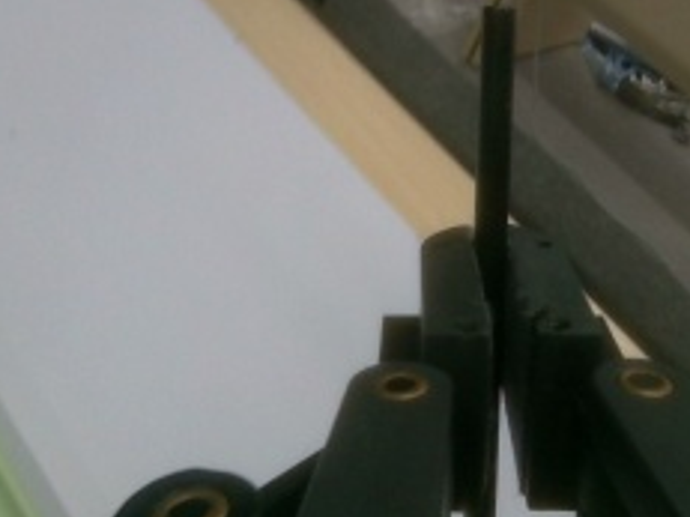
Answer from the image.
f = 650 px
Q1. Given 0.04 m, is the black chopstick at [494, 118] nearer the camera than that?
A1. nope

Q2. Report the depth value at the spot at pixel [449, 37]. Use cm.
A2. 164.2

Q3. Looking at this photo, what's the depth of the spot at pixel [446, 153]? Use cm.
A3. 46.8

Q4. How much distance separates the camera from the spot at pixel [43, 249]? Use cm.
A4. 31.7

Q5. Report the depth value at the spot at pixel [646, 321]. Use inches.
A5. 48.3

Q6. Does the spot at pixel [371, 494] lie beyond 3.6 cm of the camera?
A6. yep

